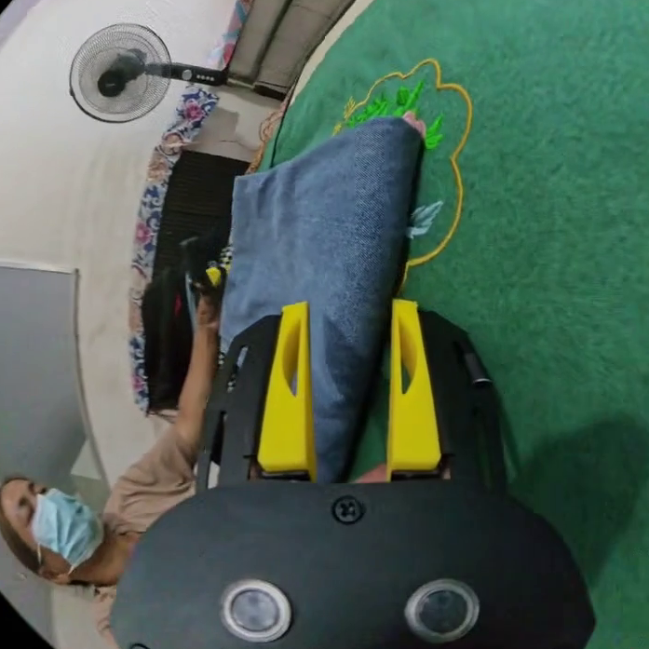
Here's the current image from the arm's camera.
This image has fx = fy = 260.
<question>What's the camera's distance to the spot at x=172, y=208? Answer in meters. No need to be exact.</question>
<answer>1.31 meters.</answer>
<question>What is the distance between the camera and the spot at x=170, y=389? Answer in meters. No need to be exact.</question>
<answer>0.94 meters.</answer>
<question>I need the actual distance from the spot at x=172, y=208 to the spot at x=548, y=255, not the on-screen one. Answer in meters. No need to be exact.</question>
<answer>1.70 meters.</answer>
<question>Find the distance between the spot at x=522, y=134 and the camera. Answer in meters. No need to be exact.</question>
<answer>0.09 meters.</answer>
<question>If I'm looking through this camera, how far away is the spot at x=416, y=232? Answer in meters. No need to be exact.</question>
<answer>0.17 meters.</answer>
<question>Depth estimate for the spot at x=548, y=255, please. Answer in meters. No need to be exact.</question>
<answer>0.08 meters.</answer>
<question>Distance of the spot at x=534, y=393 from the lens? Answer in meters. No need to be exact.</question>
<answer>0.09 meters.</answer>
